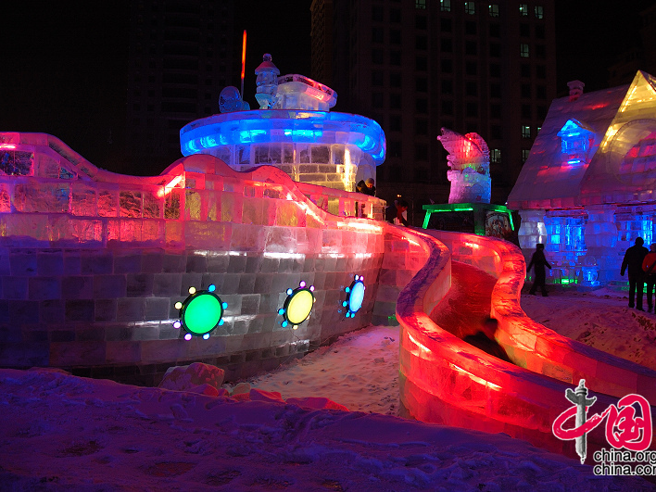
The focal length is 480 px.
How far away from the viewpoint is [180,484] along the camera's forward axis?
293 cm

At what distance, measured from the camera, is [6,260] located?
6.85 meters

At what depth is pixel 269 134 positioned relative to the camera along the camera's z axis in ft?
44.9

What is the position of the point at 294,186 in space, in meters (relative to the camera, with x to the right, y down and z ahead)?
(-0.63, -1.10, 9.01)

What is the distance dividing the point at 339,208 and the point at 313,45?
6523 centimetres

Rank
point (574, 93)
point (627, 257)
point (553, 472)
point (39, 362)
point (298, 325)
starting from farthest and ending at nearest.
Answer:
point (574, 93), point (627, 257), point (298, 325), point (39, 362), point (553, 472)

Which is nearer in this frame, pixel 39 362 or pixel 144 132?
pixel 39 362

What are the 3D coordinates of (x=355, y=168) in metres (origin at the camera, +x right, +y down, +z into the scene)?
(0.82, -2.34, 14.56)

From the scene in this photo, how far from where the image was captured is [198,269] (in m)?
7.80

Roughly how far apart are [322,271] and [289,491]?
710cm

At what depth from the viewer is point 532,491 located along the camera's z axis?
9.75 feet

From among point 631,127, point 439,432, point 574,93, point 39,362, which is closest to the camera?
point 439,432

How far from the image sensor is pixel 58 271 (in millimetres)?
6928

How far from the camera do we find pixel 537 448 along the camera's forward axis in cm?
384

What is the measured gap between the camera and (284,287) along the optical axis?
29.8 feet

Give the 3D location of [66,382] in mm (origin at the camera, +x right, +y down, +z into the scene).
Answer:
(-2759, 1435, 5128)

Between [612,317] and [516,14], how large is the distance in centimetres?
5246

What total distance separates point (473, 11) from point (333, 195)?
51.7m

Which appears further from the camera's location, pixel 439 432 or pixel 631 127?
pixel 631 127

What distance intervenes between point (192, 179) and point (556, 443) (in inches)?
239

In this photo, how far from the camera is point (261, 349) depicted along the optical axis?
28.6 feet

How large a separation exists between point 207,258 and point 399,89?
45.8 metres

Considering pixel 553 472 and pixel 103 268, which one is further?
pixel 103 268
